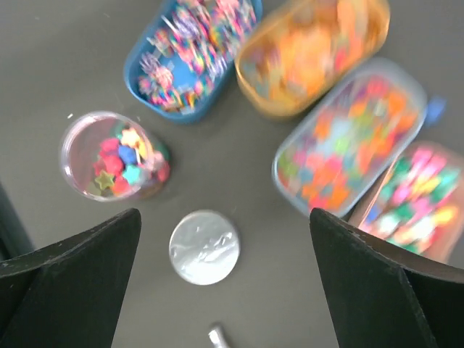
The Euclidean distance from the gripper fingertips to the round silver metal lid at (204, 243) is 22cm.
